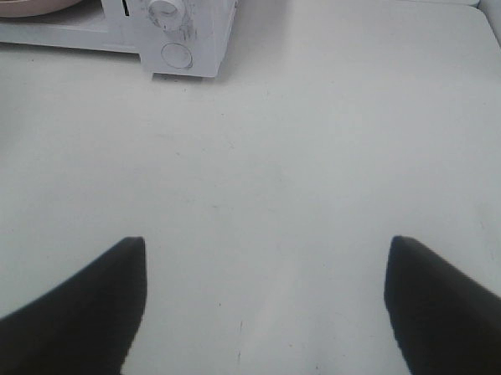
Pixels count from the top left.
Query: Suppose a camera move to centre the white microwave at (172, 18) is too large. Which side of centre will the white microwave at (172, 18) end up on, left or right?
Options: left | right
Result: right
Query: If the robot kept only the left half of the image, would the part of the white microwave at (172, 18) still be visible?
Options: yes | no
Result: yes
